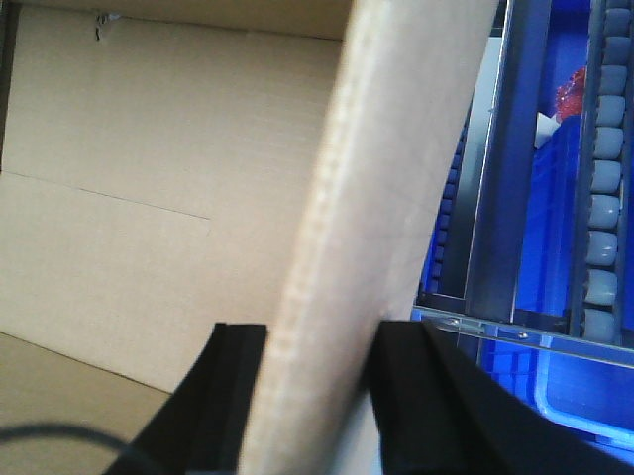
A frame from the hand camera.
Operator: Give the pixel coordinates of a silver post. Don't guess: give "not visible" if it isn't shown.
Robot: (x=505, y=178)
